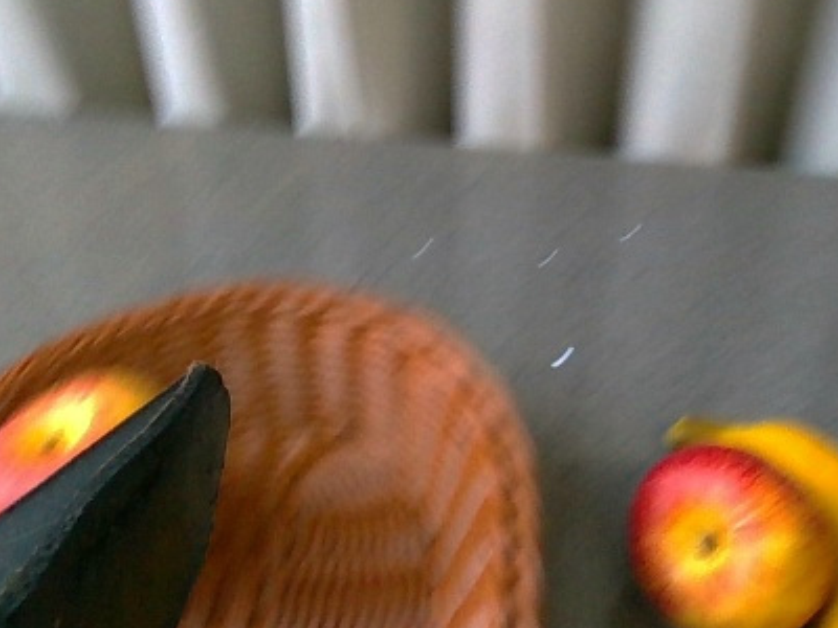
**Question:** Could the gripper sweep through the whole left half of the photo and hit the red apple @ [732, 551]?
A: yes B: no
**Answer:** B

**Question:** Which side should I shove the red apple from, right or left, so it slides out of the frame across the closer side edge?
A: right B: left
**Answer:** B

